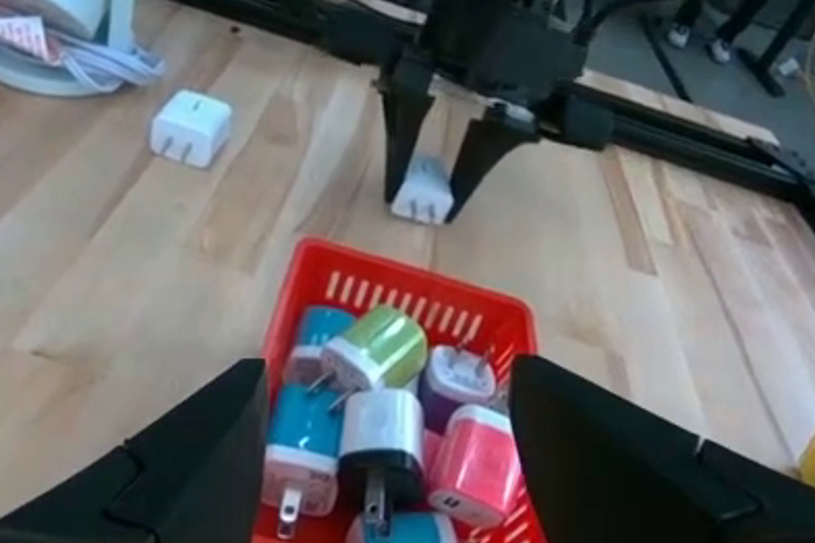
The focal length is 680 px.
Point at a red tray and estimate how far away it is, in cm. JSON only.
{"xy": [336, 276], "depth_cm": 31.4}
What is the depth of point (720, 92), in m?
3.369
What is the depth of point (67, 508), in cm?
6.2
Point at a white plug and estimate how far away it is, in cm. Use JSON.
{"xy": [189, 127], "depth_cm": 41.9}
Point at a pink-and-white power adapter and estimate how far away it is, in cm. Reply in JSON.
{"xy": [475, 479], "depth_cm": 23.8}
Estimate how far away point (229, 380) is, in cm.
9.7
